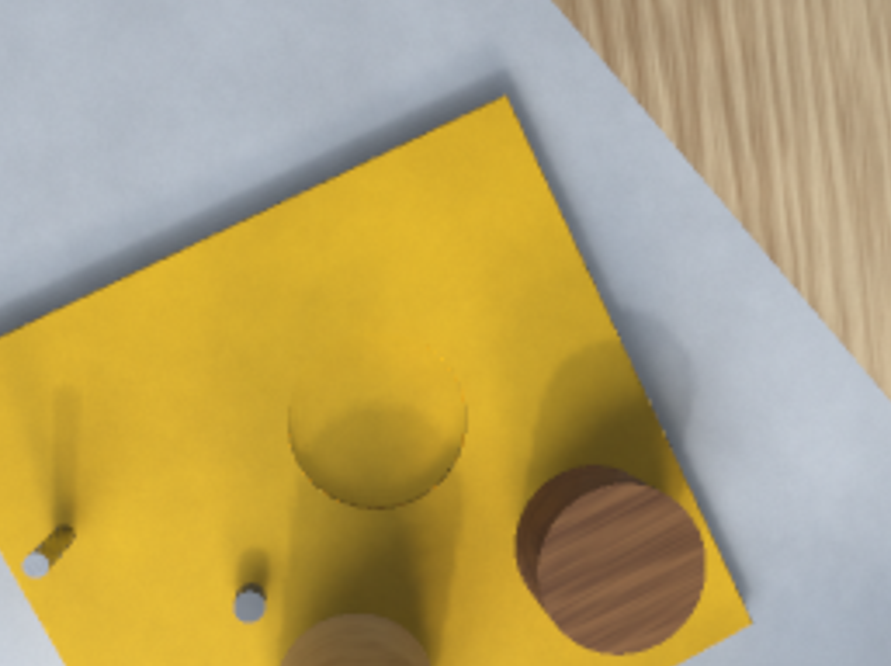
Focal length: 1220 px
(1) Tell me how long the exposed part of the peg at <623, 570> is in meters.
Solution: 0.033 m
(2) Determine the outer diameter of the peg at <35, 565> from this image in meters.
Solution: 0.006 m
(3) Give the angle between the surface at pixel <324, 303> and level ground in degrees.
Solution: 0°
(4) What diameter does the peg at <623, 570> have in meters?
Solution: 0.044 m
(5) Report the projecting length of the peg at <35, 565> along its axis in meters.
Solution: 0.035 m
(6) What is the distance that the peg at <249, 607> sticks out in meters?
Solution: 0.010 m
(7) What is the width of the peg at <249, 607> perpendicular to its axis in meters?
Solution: 0.008 m
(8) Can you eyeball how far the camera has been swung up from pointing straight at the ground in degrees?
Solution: 7°
